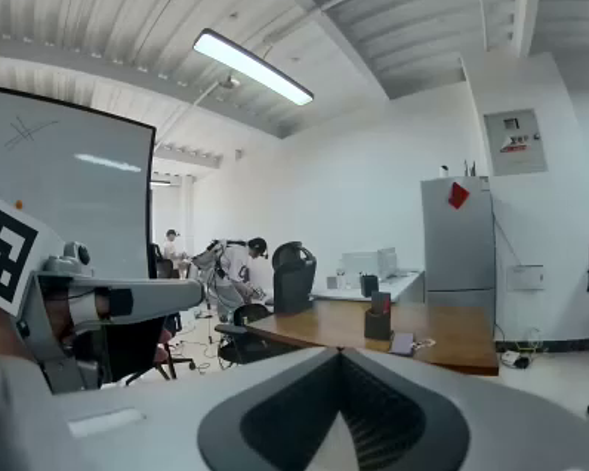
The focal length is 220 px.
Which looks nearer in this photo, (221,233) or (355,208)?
(355,208)

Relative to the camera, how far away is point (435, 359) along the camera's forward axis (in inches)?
20.13

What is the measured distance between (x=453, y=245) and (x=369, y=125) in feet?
5.652

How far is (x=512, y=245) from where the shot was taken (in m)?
1.305

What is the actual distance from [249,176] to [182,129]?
1.248 m

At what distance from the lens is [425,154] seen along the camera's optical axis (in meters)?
1.935

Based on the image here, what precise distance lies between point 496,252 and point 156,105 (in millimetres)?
3999

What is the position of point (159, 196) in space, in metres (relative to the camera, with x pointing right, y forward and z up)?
(-2.911, 4.591, 0.817)

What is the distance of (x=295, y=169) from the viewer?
3.053 meters

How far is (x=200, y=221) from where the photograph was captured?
15.713 feet

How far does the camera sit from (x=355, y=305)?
118.1 centimetres

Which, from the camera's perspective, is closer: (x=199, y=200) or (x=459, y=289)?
(x=459, y=289)

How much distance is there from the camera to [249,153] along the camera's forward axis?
12.251 ft

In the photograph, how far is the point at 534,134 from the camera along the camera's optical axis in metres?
1.114

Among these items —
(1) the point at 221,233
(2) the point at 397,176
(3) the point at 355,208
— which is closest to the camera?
(2) the point at 397,176

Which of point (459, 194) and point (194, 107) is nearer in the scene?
point (459, 194)

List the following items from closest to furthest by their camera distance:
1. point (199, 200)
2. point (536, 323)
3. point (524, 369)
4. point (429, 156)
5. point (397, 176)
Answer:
point (524, 369), point (536, 323), point (429, 156), point (397, 176), point (199, 200)

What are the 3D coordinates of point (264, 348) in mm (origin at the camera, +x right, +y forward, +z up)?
(-202, 1293, -680)

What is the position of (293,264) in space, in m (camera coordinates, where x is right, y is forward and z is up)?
(-0.006, 1.253, -0.161)

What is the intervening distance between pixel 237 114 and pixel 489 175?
2.876 meters

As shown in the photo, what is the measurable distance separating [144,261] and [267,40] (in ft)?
6.548

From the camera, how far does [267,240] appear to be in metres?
3.401

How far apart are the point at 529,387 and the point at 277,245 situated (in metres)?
3.173
